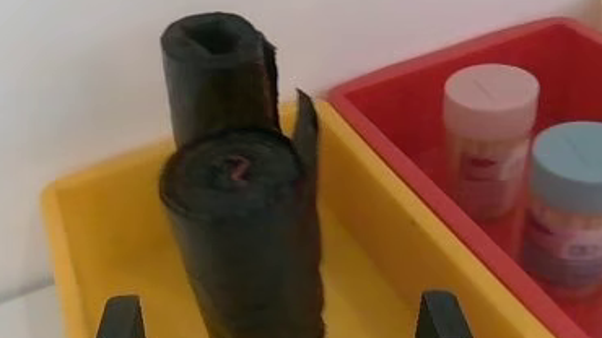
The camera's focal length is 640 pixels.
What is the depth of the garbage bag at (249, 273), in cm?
20.2
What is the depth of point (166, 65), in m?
0.268
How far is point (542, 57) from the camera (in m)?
0.433
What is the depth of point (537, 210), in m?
0.316
